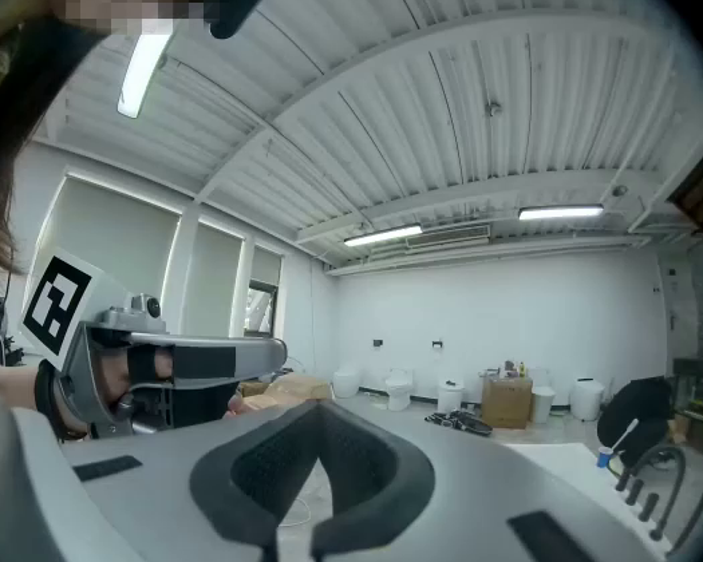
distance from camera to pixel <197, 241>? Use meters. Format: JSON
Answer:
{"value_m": 2.21}
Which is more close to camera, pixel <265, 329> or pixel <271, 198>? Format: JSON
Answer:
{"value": "pixel <271, 198>"}
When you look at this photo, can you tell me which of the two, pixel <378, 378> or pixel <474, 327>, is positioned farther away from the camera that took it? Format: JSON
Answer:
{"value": "pixel <378, 378>"}
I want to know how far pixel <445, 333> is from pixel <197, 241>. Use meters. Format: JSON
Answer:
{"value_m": 4.08}
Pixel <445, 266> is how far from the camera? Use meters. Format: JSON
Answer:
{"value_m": 3.62}
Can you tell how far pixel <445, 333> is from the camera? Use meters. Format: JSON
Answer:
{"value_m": 3.32}
